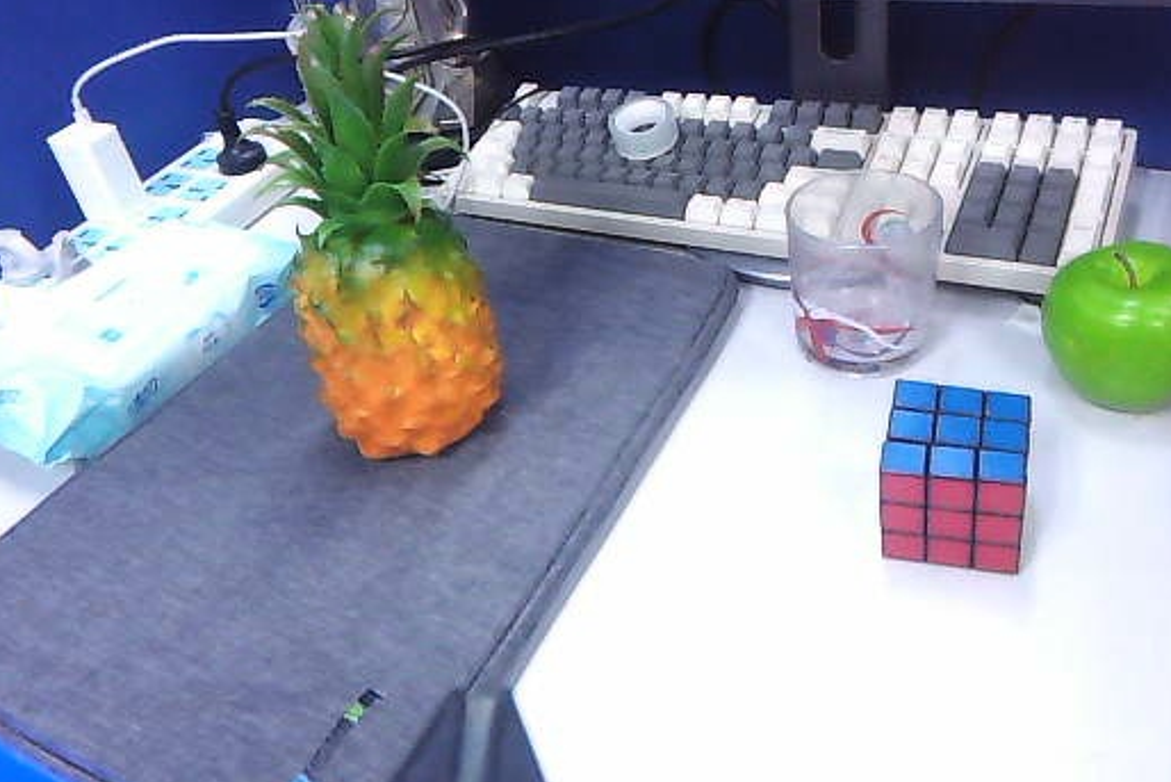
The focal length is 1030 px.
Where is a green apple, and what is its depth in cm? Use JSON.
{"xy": [1137, 313], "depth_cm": 49.1}
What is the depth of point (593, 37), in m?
0.834
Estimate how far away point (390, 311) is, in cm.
49.0
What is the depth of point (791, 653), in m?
0.446
